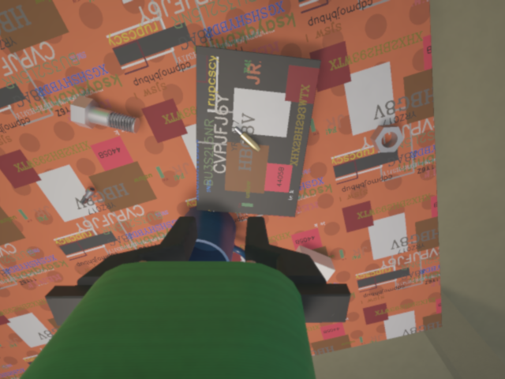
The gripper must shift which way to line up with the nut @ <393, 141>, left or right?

right

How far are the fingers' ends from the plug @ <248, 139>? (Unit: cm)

roughly 18 cm

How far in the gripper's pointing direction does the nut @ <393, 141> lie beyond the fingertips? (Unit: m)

roughly 0.21 m

